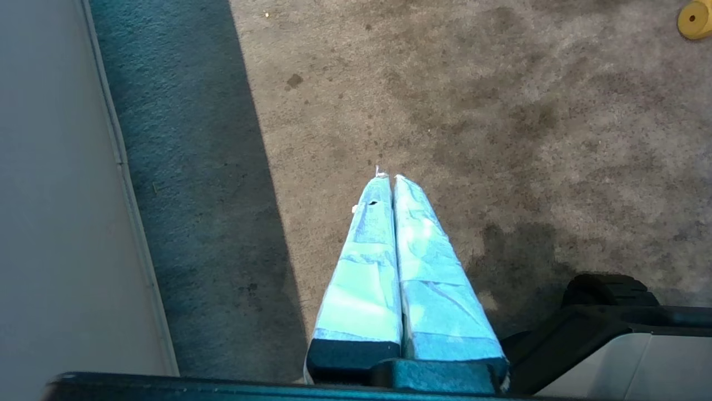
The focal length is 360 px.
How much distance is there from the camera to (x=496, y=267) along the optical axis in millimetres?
560

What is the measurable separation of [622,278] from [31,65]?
2.286 feet

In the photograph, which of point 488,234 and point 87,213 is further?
point 488,234

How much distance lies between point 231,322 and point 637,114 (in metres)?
0.702

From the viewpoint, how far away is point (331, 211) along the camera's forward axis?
1.845ft

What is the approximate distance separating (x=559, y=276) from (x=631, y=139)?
0.234 m

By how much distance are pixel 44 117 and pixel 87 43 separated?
0.461 ft

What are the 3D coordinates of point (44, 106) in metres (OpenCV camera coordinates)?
(-0.269, -0.085, 0.309)

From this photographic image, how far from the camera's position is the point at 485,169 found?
55.3 cm

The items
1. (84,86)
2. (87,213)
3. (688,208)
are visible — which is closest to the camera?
(87,213)

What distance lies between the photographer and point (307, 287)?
1.859 feet

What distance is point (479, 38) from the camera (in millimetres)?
544

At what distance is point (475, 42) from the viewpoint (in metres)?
0.544

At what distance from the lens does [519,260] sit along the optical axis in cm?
55.8

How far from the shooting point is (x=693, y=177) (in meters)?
0.544

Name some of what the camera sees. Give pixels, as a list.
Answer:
- yellow die (695,18)

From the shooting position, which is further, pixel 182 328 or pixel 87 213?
pixel 182 328

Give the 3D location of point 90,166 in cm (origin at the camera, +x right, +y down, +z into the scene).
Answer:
(-26.0, -3.9, 35.0)
